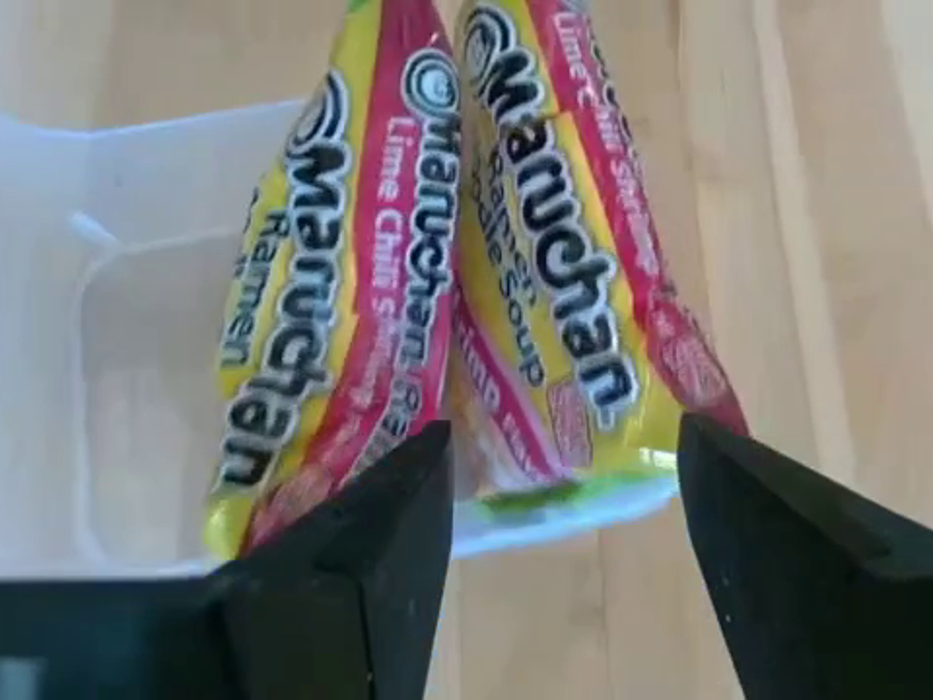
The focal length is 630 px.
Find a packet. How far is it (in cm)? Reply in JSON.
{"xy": [333, 347], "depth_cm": 12.1}
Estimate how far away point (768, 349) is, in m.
0.233
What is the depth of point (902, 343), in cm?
23.5
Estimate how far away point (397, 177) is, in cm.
13.0
